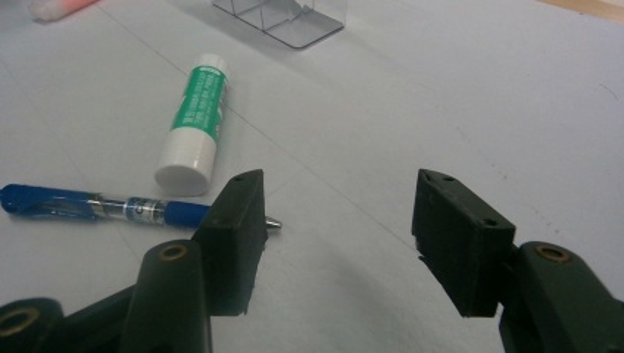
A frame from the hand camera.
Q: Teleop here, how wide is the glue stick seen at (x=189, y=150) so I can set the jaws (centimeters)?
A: Around 2.3 cm across.
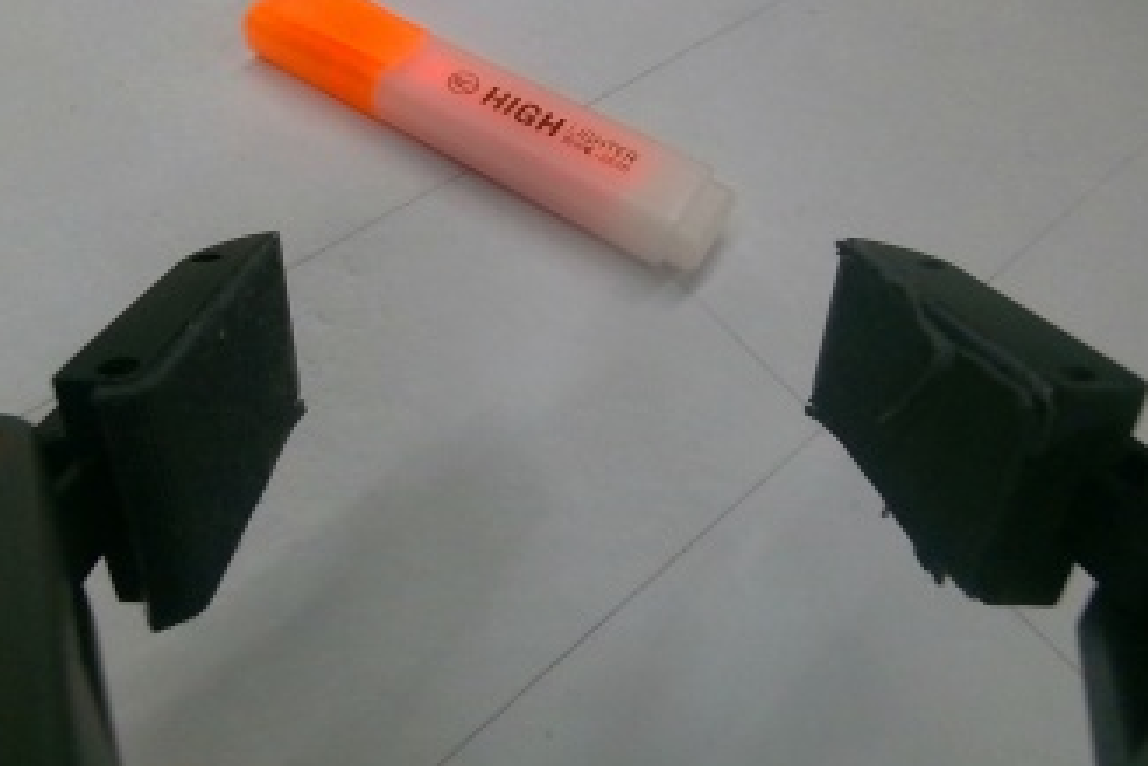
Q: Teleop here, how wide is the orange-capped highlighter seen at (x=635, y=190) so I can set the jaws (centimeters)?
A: Around 2.2 cm across.
